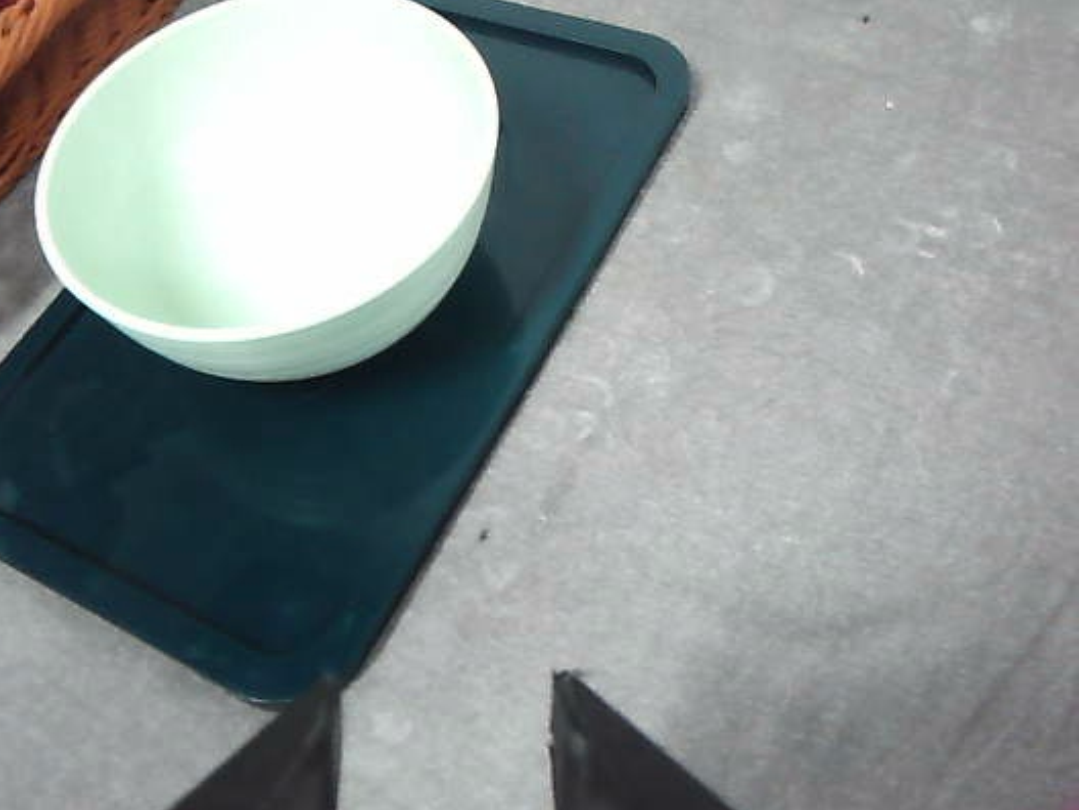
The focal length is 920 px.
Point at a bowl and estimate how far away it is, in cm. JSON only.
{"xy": [264, 189], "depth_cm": 31.4}
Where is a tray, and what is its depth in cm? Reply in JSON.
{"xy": [250, 526], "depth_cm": 27.4}
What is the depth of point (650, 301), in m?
0.292
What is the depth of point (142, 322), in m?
0.238
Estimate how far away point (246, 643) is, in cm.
25.7
